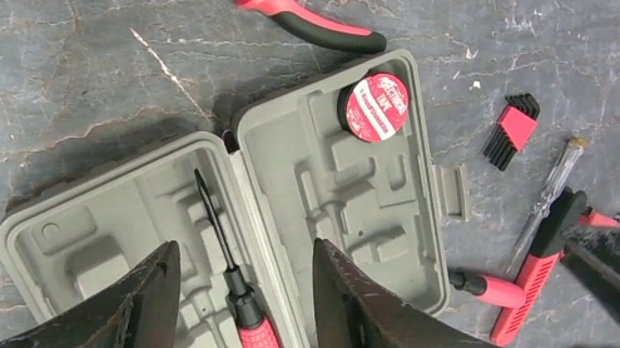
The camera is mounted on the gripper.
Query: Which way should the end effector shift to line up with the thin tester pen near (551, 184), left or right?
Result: right
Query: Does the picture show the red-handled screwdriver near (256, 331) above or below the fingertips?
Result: below
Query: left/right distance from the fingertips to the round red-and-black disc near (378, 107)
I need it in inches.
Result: 3.2 in right
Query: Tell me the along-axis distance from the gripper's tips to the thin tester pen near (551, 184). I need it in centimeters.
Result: 20.0 cm
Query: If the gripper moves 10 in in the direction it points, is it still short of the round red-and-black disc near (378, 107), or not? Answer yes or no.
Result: no
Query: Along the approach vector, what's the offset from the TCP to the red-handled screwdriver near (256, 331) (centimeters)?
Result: 5.0 cm
